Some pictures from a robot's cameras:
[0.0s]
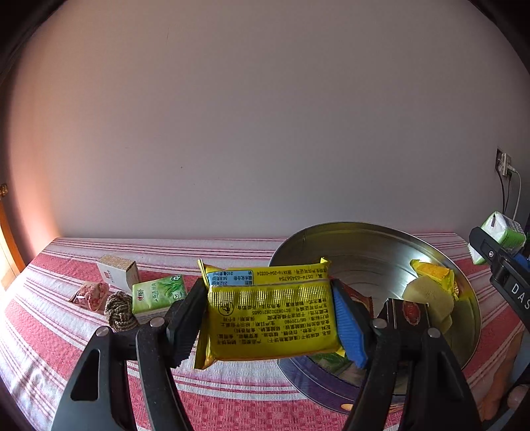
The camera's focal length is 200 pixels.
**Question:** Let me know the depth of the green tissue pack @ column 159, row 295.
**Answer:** Approx. 0.207 m.

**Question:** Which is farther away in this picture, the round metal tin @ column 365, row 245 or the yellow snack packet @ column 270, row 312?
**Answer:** The round metal tin.

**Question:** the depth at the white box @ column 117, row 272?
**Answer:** Approx. 0.224 m.

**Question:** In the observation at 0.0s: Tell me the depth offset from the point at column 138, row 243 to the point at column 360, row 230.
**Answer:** Approx. -0.059 m.

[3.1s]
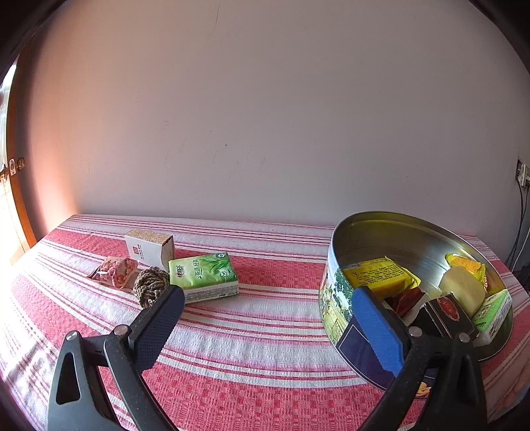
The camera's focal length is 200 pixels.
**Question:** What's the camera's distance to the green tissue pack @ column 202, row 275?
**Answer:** Approx. 0.200 m.

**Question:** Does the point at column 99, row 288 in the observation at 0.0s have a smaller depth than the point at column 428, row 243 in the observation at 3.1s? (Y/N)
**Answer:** Y.

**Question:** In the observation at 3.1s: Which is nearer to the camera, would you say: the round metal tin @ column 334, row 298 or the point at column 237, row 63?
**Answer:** The round metal tin @ column 334, row 298.

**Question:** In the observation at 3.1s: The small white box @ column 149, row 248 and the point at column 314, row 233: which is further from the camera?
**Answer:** The point at column 314, row 233.

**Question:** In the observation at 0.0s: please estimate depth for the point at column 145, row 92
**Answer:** Approx. 0.254 m.

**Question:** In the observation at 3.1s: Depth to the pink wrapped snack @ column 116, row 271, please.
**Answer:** Approx. 0.199 m.

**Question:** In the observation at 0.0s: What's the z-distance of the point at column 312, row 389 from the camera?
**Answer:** Approx. 0.120 m.

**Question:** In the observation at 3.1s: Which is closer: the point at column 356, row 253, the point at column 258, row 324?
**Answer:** The point at column 258, row 324.

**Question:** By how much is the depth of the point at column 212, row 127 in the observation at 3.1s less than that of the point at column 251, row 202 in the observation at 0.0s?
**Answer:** 0.051 m.

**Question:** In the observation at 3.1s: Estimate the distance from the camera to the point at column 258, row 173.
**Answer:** Approx. 0.342 m.

